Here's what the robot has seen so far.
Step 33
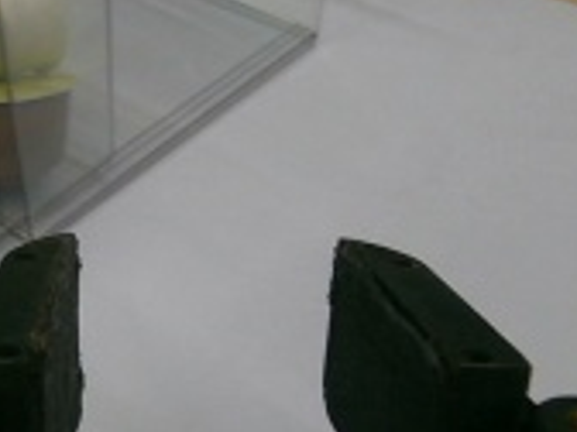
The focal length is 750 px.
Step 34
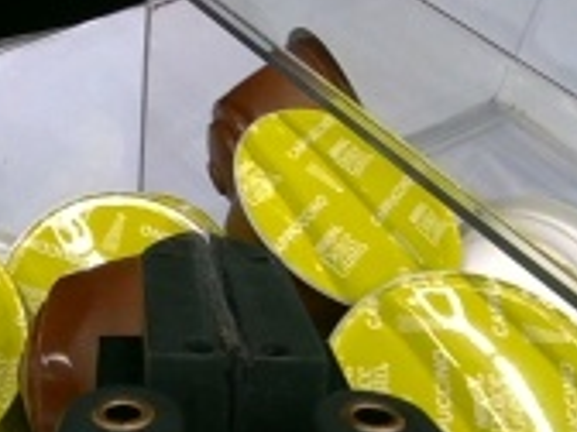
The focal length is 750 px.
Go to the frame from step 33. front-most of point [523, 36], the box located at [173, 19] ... box located at [173, 19]
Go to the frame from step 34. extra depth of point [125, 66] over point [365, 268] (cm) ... 19
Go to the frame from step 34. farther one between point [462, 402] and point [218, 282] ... point [462, 402]
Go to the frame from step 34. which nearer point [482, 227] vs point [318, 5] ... point [482, 227]
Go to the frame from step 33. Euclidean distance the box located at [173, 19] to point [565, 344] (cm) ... 17
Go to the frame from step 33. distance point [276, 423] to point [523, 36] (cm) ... 26
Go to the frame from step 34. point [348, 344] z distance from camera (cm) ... 13
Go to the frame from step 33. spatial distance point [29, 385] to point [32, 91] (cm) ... 17
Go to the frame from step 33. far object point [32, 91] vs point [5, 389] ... point [32, 91]
